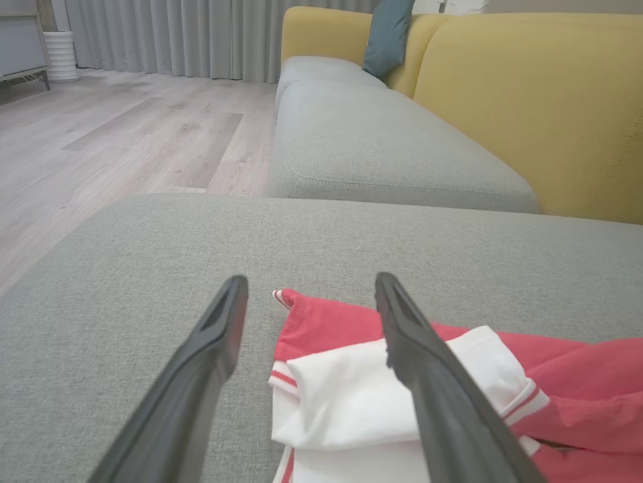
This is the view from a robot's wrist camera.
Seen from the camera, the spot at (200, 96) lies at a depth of 262.0 centimeters.
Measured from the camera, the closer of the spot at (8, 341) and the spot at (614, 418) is the spot at (614, 418).
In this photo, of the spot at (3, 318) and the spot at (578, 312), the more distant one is the spot at (578, 312).
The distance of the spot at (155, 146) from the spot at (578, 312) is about 175.7 centimeters.
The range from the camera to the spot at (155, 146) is 159.6 centimeters.
